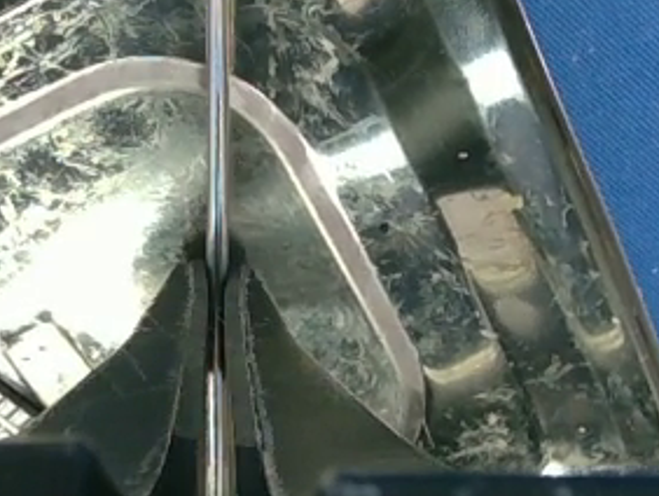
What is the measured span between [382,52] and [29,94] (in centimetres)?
5.4

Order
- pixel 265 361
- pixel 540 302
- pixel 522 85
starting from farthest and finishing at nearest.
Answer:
pixel 540 302
pixel 522 85
pixel 265 361

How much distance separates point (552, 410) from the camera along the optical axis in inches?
6.56

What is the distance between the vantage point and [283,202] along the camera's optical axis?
145 millimetres

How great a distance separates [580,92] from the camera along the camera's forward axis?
13.8 centimetres

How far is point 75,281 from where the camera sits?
0.494 ft

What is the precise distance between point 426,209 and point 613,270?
1.18 inches

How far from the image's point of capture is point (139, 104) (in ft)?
0.45

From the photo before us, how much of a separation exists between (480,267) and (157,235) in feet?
0.17

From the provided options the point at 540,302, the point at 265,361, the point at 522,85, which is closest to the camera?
the point at 265,361

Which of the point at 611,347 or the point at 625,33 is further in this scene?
the point at 611,347

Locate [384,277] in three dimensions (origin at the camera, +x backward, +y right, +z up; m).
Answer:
(-0.153, 0.009, -0.005)

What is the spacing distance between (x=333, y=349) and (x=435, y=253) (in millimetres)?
24

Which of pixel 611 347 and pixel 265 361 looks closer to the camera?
pixel 265 361

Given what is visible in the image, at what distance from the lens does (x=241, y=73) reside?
136mm

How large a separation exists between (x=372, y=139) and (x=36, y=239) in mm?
57

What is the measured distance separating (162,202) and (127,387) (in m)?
0.06

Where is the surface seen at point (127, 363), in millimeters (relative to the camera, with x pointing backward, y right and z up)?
(-101, -22, -13)

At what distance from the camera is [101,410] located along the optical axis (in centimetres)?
8.7

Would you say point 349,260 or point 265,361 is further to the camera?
point 349,260

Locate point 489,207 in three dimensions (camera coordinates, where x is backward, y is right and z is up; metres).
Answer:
(-0.146, 0.024, 0.007)

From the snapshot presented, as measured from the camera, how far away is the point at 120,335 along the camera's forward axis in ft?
0.51

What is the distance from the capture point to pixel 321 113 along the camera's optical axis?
0.14 meters
